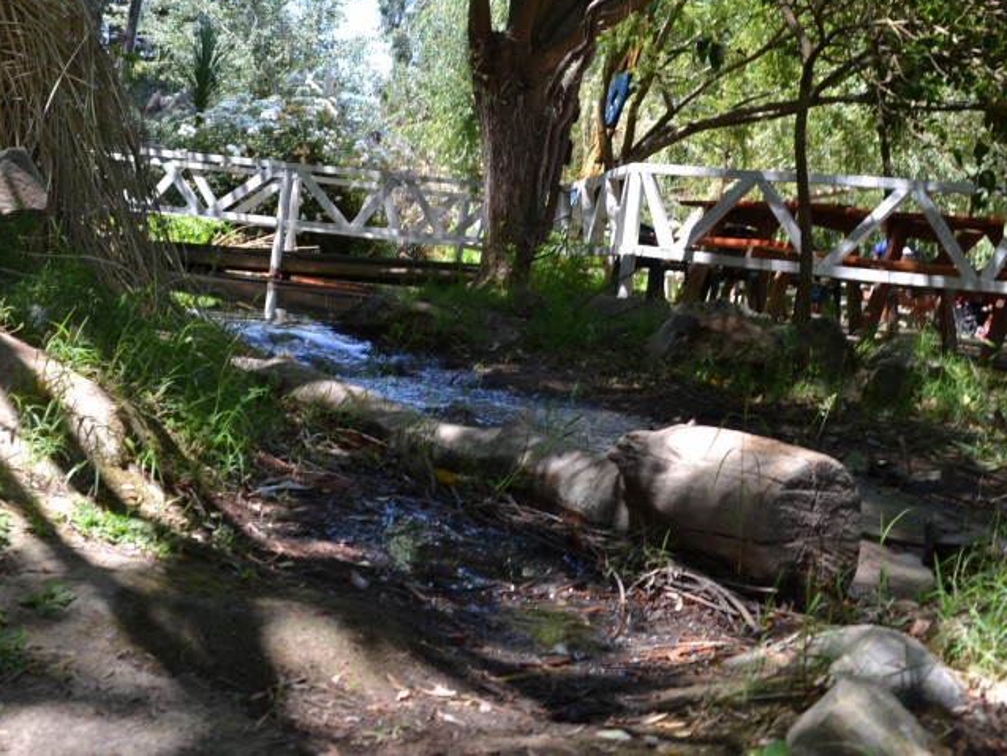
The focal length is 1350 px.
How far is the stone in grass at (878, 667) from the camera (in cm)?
276.4
